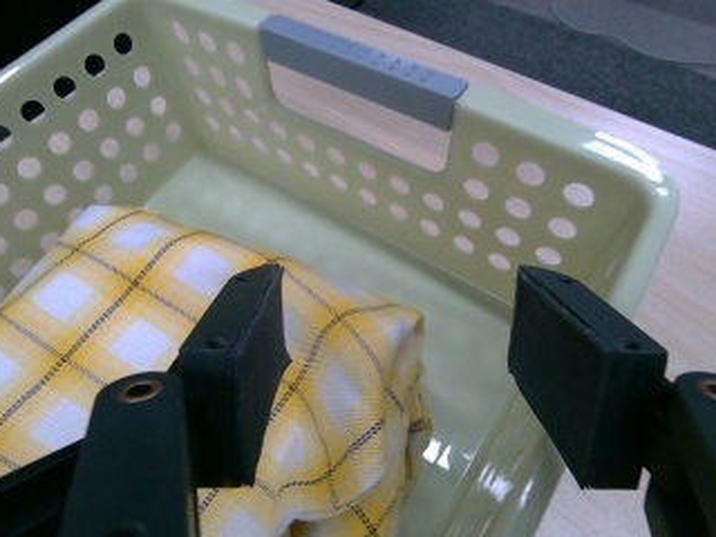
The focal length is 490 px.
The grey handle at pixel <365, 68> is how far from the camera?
15 centimetres
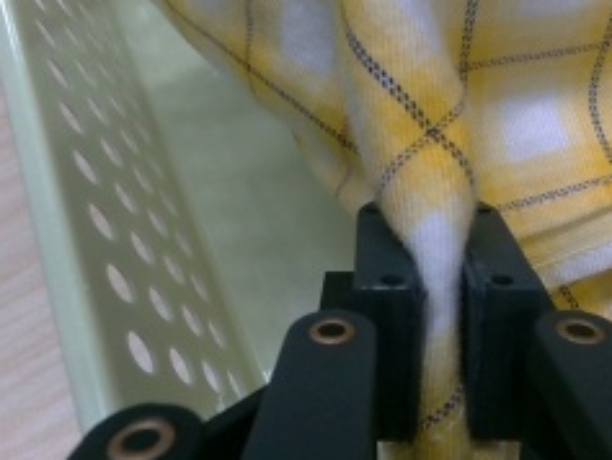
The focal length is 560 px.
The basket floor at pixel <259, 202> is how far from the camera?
19 centimetres
